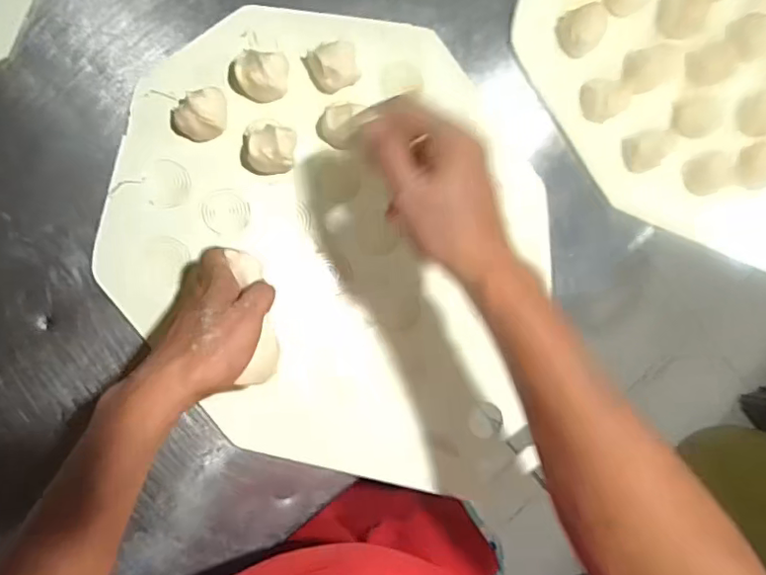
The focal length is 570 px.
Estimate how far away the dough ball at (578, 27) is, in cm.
57.2
